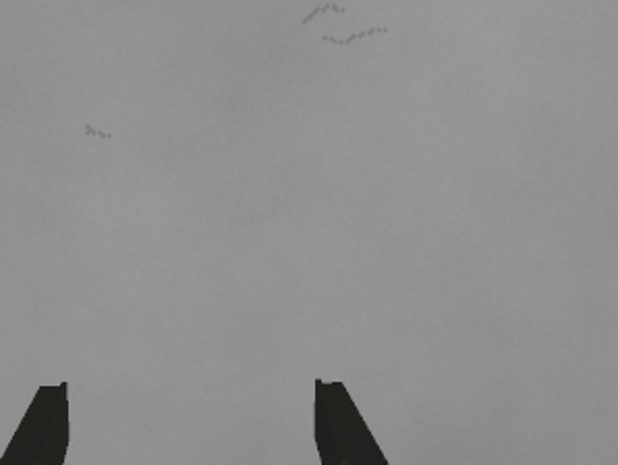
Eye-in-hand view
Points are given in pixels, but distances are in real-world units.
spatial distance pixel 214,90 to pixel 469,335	6 centimeters
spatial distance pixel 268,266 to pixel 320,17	4 centimeters
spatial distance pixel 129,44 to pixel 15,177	3 centimeters
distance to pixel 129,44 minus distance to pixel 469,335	-2 centimeters
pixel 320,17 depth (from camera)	13 centimeters
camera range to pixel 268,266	14 centimeters
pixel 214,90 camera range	14 centimeters
